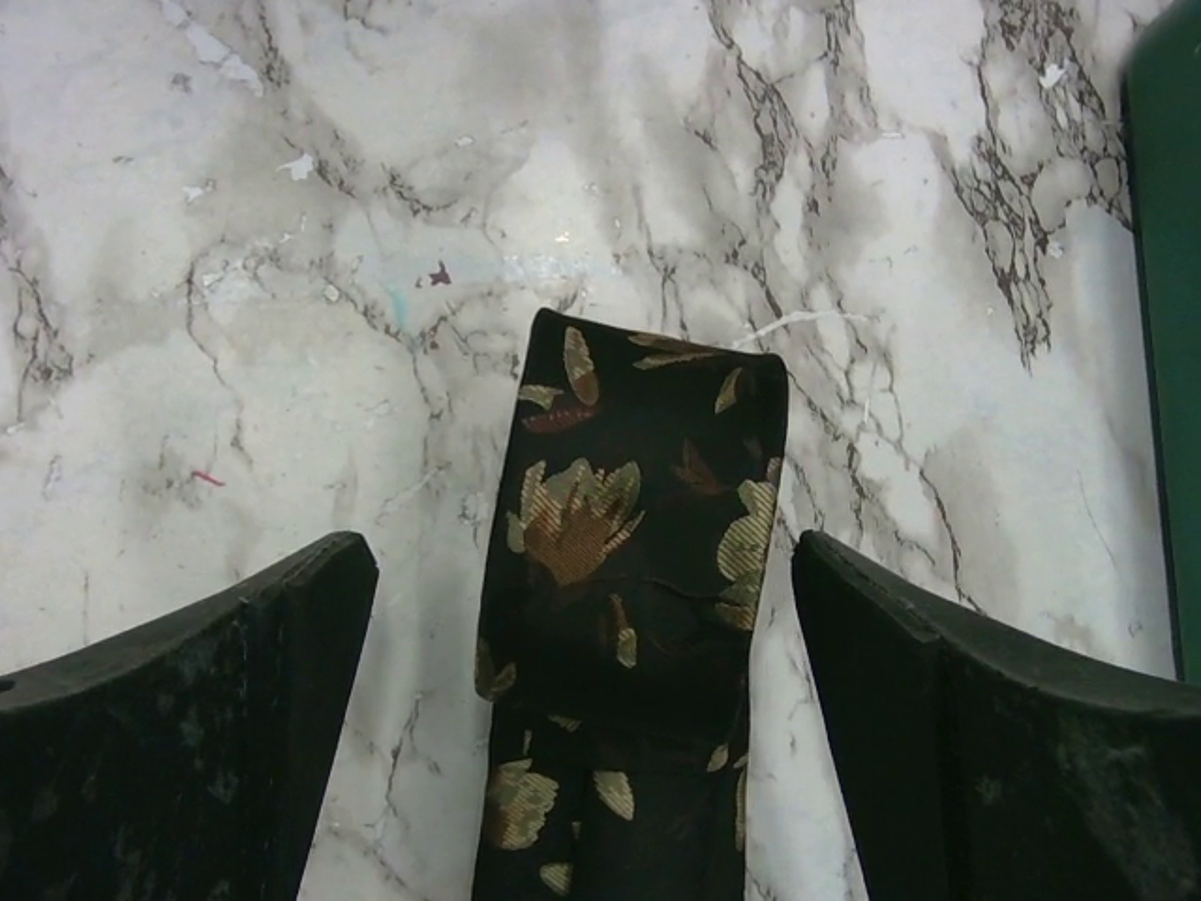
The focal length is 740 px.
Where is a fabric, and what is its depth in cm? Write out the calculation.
Location: (635, 498)
Edge pixels: (481, 603), (752, 628)
Size in the image = sqrt((752 - 481)**2 + (628 - 603)**2) = 272 px
Real size ~ 5.0 cm
Distance = focal length * real size / size in the image = 740 * 5.0 / 272 = 13.6 cm
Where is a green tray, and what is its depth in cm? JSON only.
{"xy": [1160, 85], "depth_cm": 20.9}
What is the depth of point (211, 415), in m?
0.185
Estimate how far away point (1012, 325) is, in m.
0.214
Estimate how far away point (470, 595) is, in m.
0.188
